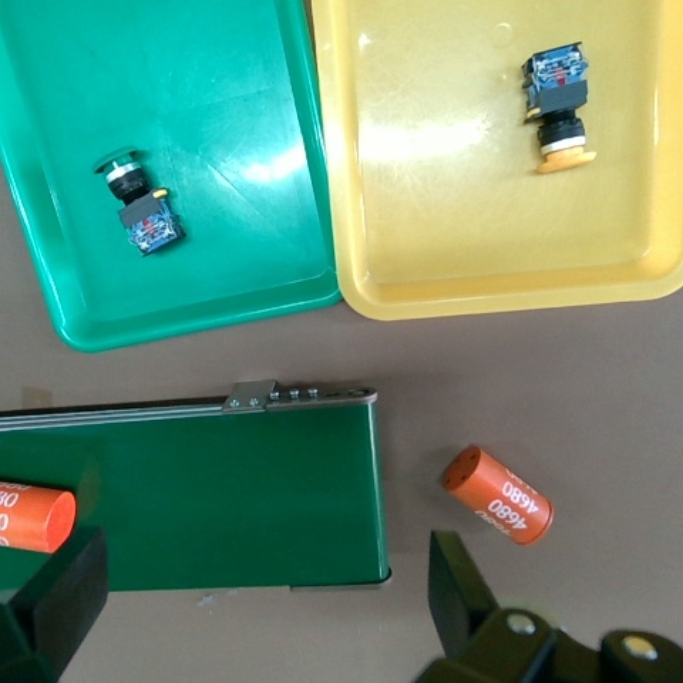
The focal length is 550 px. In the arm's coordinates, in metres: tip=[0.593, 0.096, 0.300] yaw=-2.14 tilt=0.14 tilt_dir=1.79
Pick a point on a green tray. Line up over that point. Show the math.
Green tray: at (205, 86)
Going straight down, the gripper lands at: (328, 338)
Gap right in the image ~ -0.092 m
Gap up in the image ~ 0.198 m
Image right, in the arm's axes = (cos(yaw), sin(yaw)) = (cos(-2.14), sin(-2.14)) = (-0.539, -0.842)
Image up, in the arm's axes = (-sin(yaw), cos(yaw)) = (0.842, -0.539)
Move = gap right * image right + gap up * image up = -0.092 * (-0.539, -0.842) + 0.198 * (0.842, -0.539) = (0.216, -0.029) m
Target = tip + move = (0.593, 0.096) + (0.216, -0.029) = (0.809, 0.067) m
Distance to move = sqrt(0.216**2 + (-0.029)**2) = 0.218 m
Lined up to begin with (within 0.02 m)? 0.218 >= 0.02, so no
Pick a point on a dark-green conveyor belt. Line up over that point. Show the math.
Dark-green conveyor belt: at (205, 484)
Going straight down, the gripper lands at: (328, 338)
Gap right in the image ~ -0.092 m
Gap up in the image ~ -0.103 m
Image right, in the arm's axes = (cos(yaw), sin(yaw)) = (cos(-2.14), sin(-2.14)) = (-0.539, -0.842)
Image up, in the arm's axes = (-sin(yaw), cos(yaw)) = (0.842, -0.539)
Move = gap right * image right + gap up * image up = -0.092 * (-0.539, -0.842) + (-0.103) * (0.842, -0.539) = (-0.037, 0.133) m
Target = tip + move = (0.593, 0.096) + (-0.037, 0.133) = (0.556, 0.229) m
Distance to move = sqrt((-0.037)**2 + 0.133**2) = 0.138 m
Lined up to begin with (within 0.02 m)? 0.138 >= 0.02, so no
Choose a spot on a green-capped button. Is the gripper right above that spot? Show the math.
Green-capped button: at (140, 204)
Going straight down, the gripper lands at: (328, 338)
Gap right in the image ~ -0.140 m
Gap up in the image ~ 0.110 m
Image right, in the arm's axes = (cos(yaw), sin(yaw)) = (cos(-2.14), sin(-2.14)) = (-0.539, -0.842)
Image up, in the arm's axes = (-sin(yaw), cos(yaw)) = (0.842, -0.539)
Move = gap right * image right + gap up * image up = -0.140 * (-0.539, -0.842) + 0.110 * (0.842, -0.539) = (0.168, 0.059) m
Target = tip + move = (0.593, 0.096) + (0.168, 0.059) = (0.761, 0.155) m
Distance to move = sqrt(0.168**2 + 0.059**2) = 0.178 m
Lined up (within 0.02 m)? 0.178 >= 0.02, so no
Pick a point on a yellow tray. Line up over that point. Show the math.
Yellow tray: at (447, 212)
Going straight down, the gripper lands at: (328, 338)
Gap right in the image ~ 0.093 m
Gap up in the image ~ 0.100 m
Image right, in the arm's axes = (cos(yaw), sin(yaw)) = (cos(-2.14), sin(-2.14)) = (-0.539, -0.842)
Image up, in the arm's axes = (-sin(yaw), cos(yaw)) = (0.842, -0.539)
Move = gap right * image right + gap up * image up = 0.093 * (-0.539, -0.842) + 0.100 * (0.842, -0.539) = (0.034, -0.132) m
Target = tip + move = (0.593, 0.096) + (0.034, -0.132) = (0.627, -0.036) m
Distance to move = sqrt(0.034**2 + (-0.132)**2) = 0.136 m
Lined up to begin with (within 0.02 m)? 0.136 >= 0.02, so no
